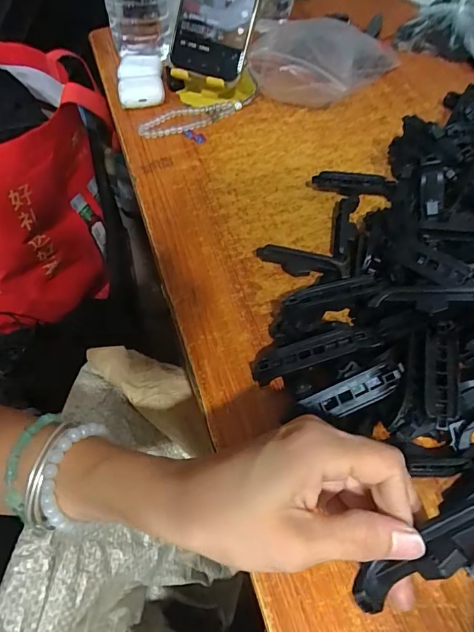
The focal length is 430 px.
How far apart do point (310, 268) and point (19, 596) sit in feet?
0.98

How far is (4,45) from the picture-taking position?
605mm

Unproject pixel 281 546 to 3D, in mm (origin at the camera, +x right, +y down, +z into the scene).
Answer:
(18, 92, 171)

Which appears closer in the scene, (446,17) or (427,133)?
(427,133)

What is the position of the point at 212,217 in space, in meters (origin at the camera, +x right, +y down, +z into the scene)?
(-0.022, -0.088, 0.385)

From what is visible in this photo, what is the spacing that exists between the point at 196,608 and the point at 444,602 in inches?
12.80

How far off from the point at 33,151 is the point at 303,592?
519 mm

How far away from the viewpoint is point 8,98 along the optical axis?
580mm

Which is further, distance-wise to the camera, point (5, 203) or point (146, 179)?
point (5, 203)

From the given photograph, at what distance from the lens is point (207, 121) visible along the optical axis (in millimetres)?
469

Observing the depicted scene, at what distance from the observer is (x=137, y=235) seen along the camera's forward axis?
1.21 metres

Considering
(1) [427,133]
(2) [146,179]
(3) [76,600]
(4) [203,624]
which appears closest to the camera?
(3) [76,600]

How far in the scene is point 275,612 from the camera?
0.22 m

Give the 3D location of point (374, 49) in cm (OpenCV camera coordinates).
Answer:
(16.4, -31.9, 51.5)

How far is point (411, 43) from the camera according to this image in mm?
550

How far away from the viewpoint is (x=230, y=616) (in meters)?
0.48

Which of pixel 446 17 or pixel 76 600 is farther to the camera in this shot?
pixel 446 17

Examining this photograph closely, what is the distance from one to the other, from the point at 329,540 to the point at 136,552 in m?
0.24

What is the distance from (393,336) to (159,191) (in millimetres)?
250

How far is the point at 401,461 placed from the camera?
18.9cm

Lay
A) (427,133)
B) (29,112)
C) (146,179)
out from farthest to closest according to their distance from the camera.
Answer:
(29,112) > (146,179) > (427,133)

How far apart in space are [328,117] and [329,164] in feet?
0.28

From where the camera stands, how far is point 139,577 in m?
0.37
